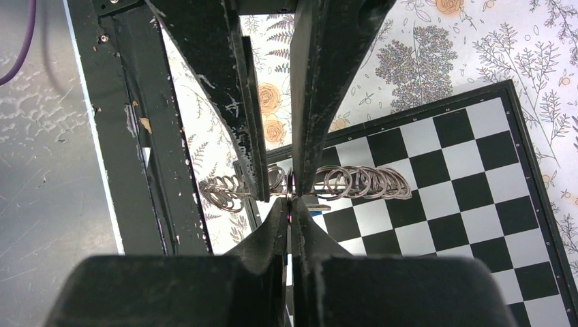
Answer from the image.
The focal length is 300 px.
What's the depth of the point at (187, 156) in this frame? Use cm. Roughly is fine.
38 centimetres.
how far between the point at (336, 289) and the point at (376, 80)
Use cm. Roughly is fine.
35 centimetres.
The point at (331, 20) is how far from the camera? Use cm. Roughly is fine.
7 centimetres.
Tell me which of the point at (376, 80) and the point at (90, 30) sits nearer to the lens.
The point at (376, 80).
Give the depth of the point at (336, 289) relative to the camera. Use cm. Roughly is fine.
3 centimetres.
